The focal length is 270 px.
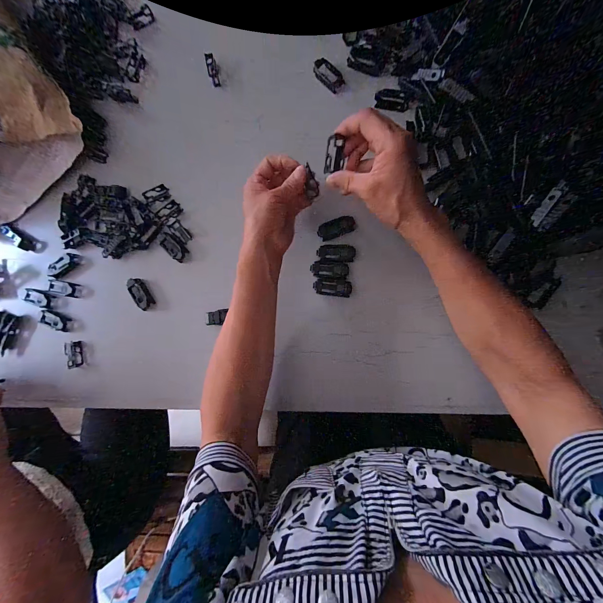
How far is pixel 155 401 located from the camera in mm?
398

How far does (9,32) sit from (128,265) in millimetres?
348

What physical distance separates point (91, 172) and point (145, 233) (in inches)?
5.70

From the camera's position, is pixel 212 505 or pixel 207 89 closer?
pixel 212 505

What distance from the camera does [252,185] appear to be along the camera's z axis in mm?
325

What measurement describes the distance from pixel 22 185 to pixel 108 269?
0.215 m

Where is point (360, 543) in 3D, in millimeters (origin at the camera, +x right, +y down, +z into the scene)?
(44, 178, 200)

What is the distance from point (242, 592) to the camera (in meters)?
0.173

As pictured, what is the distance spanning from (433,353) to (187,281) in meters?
0.358

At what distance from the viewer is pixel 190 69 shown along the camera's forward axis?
424mm

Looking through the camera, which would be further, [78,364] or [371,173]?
[78,364]

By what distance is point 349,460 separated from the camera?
287 millimetres

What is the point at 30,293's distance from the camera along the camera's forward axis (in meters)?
0.427

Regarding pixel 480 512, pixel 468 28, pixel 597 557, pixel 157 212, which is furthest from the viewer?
pixel 157 212

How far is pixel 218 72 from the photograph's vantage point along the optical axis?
1.358ft

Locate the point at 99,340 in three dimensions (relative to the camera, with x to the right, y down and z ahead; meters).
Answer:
(-0.311, 0.059, 0.416)

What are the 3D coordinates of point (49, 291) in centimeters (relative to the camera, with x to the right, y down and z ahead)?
(-39.4, -1.6, 42.3)

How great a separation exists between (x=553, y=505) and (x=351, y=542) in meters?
0.153

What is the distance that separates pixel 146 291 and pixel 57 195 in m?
0.229

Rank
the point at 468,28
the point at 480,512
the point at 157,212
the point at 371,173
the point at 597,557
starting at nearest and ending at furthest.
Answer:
the point at 597,557
the point at 480,512
the point at 371,173
the point at 468,28
the point at 157,212

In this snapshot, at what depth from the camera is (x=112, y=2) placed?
44.4 centimetres

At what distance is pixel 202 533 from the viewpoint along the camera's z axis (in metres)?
0.206

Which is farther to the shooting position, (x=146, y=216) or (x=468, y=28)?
(x=146, y=216)
